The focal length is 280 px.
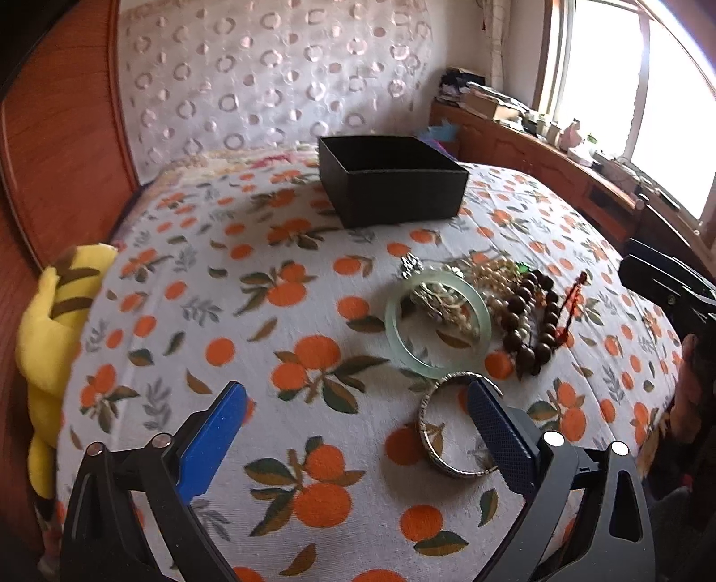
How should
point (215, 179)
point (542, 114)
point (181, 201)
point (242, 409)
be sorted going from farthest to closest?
point (542, 114), point (215, 179), point (181, 201), point (242, 409)

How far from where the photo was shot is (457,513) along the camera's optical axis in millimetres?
102

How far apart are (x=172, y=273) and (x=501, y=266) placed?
10.89 inches

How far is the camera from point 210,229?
0.807 ft

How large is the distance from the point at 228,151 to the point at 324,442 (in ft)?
4.961

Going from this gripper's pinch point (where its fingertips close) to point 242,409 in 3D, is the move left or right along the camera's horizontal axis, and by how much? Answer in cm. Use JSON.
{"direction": "left", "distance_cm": 4.8}

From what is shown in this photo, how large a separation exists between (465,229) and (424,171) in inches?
3.17

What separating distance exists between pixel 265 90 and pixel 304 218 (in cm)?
195.6

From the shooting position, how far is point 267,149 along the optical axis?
119.8cm

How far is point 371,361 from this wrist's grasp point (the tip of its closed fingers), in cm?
3.2

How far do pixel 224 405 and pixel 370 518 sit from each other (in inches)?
3.40

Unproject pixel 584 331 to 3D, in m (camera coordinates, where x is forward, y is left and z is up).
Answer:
(0.182, -0.202, -0.024)

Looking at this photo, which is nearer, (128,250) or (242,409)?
(242,409)

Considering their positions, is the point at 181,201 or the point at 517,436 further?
the point at 181,201

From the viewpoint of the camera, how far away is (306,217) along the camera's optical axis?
26.1 cm

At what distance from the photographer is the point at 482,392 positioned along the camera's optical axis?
9.5cm

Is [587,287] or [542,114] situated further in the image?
[542,114]

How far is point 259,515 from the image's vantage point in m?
0.098

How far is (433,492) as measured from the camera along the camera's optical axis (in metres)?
0.111

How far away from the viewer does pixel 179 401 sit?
0.436ft

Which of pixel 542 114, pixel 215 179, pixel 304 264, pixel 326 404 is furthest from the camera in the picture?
pixel 542 114

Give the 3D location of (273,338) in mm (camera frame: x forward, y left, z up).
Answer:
(168, 53, -22)

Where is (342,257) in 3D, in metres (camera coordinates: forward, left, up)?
(0.223, 0.012, 0.038)

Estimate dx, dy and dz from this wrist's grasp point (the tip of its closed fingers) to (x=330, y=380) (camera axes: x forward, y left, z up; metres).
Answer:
(0.021, 0.015, -0.008)

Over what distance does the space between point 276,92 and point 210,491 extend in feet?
7.166

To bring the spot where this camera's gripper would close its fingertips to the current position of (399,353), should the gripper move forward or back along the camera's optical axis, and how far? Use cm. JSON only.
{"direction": "forward", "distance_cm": 3.4}

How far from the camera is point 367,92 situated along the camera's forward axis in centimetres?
164.0
